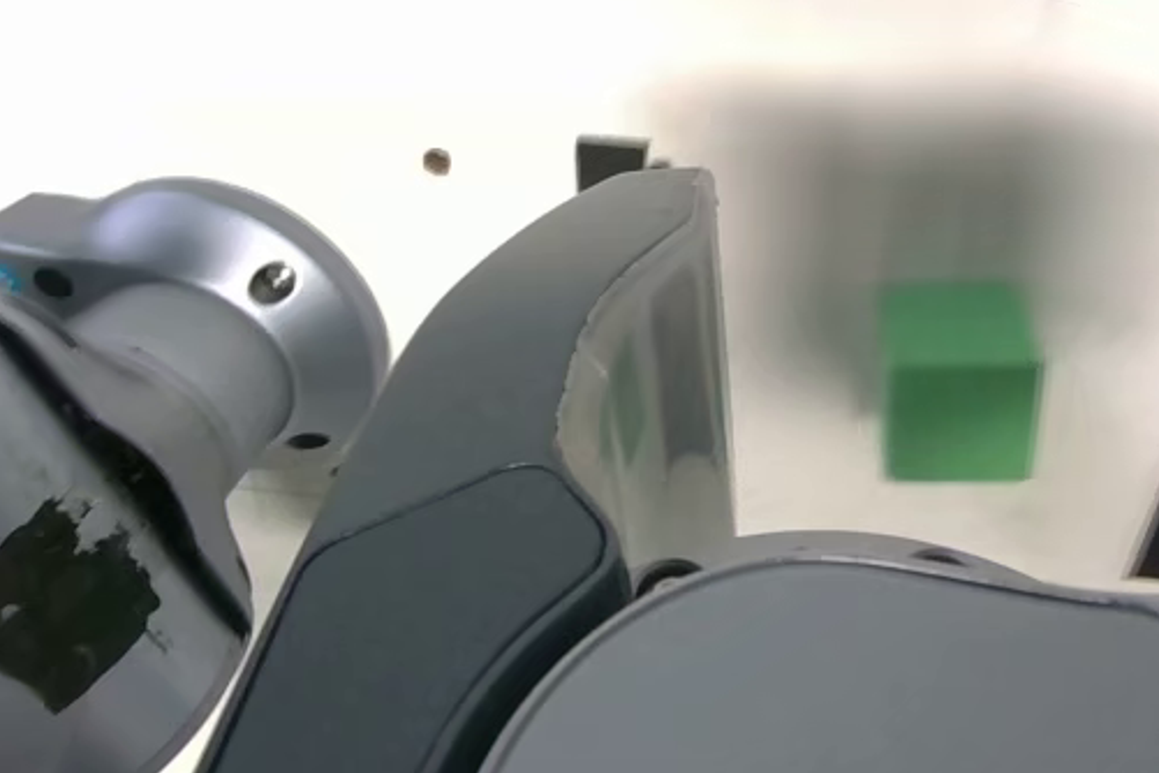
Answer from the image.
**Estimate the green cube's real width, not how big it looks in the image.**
My estimate is 3.9 centimetres.

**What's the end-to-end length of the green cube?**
Around 5.5 centimetres, longest side.

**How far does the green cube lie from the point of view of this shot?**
Its depth is about 22.8 centimetres.

